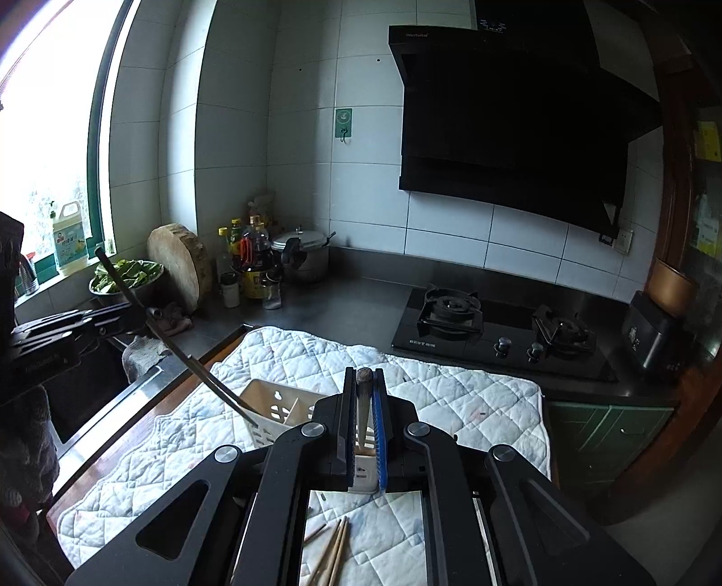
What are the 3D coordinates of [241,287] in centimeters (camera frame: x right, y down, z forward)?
(-40.7, -6.8, 89.6)

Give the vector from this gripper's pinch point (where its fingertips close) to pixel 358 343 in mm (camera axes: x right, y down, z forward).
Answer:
(-5, 61, 608)

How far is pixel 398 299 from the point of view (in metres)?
0.990

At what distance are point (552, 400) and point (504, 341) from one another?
0.221 metres

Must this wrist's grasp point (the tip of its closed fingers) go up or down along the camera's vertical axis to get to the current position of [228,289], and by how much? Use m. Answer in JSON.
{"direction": "up", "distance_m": 0.094}

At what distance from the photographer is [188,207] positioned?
2.646 feet

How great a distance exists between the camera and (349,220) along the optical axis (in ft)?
3.647

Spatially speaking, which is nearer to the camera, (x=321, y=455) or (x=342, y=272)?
(x=321, y=455)

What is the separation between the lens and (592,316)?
890mm

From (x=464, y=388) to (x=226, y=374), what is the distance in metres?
0.516

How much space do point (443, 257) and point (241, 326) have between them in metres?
0.782

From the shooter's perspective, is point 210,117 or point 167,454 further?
point 210,117

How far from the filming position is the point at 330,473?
2.62 inches

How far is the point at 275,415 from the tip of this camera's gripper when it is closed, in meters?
0.300

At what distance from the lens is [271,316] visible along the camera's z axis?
839 mm

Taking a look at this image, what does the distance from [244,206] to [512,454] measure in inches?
47.22

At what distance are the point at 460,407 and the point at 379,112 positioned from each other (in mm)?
1032

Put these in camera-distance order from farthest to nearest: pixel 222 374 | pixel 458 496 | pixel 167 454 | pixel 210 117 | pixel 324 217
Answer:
pixel 324 217
pixel 210 117
pixel 222 374
pixel 167 454
pixel 458 496

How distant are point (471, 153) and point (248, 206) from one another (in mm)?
898

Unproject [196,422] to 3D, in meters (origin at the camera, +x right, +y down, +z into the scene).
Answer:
(-0.308, 0.218, 0.427)

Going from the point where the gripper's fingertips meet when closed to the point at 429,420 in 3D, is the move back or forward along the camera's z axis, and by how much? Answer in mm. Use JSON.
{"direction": "forward", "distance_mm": 345}

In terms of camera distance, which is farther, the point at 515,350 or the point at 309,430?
the point at 515,350

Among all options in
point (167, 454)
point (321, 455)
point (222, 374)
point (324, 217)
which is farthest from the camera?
point (324, 217)

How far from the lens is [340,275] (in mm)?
1185

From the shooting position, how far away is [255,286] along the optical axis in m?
0.880

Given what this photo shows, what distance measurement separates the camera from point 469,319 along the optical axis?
2.690ft

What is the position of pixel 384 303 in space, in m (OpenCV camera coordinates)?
(0.086, -0.014, 0.967)
